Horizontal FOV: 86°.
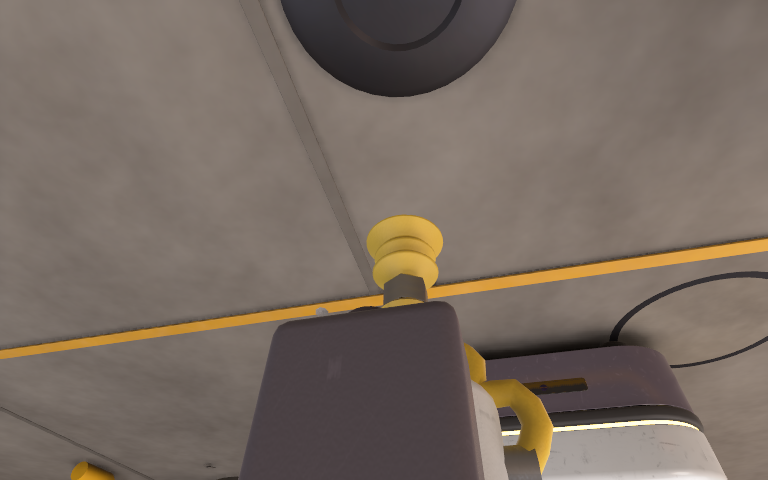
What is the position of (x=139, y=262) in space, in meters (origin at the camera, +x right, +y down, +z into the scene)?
(-0.385, 0.035, 0.651)

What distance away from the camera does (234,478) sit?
1.424 m

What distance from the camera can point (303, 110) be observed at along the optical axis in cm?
46.2

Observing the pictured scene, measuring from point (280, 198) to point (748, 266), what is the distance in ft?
2.335

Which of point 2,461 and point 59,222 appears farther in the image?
point 2,461

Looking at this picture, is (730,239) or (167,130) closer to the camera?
(167,130)

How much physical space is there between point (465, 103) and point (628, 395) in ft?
1.818

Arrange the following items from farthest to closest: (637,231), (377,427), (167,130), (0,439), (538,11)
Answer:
(0,439)
(637,231)
(167,130)
(538,11)
(377,427)

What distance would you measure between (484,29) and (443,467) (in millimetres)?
422

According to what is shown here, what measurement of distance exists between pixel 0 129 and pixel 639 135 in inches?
29.50

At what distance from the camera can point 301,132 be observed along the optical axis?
482 mm

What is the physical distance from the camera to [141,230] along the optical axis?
23.69 inches

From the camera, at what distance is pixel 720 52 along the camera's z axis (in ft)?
1.361

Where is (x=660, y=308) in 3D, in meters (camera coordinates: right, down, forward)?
(0.479, 0.119, 0.717)

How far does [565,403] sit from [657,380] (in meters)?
0.158

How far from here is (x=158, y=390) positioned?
3.178ft

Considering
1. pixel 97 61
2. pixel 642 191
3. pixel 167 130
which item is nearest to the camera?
pixel 97 61

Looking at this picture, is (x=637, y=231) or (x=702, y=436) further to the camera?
(x=702, y=436)

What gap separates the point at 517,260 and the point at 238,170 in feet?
1.385

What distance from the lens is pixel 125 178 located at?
0.536 m

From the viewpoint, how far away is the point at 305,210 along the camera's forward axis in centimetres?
57.0

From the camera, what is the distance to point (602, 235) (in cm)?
59.6

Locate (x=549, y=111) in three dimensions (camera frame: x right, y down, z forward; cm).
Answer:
(18.5, -14.3, 46.2)
